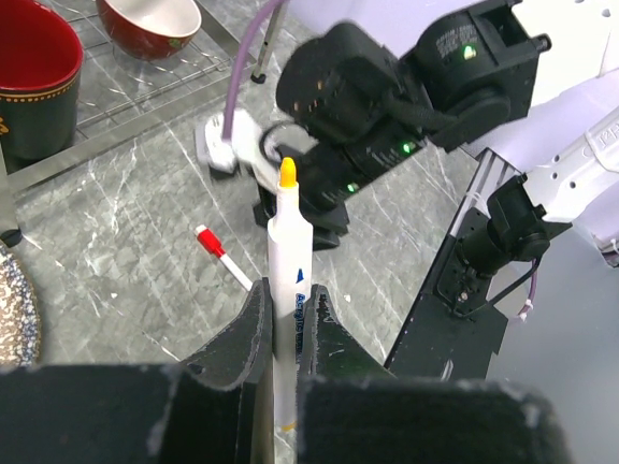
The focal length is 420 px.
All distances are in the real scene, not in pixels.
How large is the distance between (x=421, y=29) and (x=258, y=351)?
768 mm

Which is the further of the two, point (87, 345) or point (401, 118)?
point (87, 345)

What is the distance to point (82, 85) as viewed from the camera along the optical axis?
49.3 cm

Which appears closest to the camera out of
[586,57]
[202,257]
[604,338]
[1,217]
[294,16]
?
[586,57]

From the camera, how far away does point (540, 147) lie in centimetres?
74.8

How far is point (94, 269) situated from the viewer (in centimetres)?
38.8

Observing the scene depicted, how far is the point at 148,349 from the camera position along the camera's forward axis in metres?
0.37

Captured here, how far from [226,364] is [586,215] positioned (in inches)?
34.54

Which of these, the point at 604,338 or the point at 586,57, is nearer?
the point at 586,57

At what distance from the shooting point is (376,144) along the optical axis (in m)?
0.32

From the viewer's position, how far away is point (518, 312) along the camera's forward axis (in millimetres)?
579

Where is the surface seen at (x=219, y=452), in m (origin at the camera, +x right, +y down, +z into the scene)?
(-0.011, 0.027, 0.051)

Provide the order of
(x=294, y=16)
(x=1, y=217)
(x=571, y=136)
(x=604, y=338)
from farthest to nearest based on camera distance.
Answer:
(x=294, y=16), (x=571, y=136), (x=604, y=338), (x=1, y=217)

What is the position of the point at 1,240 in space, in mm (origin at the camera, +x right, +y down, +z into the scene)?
(-267, 7, 364)

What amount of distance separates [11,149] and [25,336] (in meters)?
0.16

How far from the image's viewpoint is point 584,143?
1.398 ft

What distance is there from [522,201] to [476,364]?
0.663ft

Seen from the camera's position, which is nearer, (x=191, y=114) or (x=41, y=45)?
(x=41, y=45)

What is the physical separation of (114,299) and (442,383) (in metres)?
0.40

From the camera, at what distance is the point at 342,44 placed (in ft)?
0.86

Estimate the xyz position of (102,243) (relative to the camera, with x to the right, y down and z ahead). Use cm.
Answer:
(-19.8, 1.1, 40.4)

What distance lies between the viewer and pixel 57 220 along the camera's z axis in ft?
1.31

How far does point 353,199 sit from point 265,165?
0.822 feet
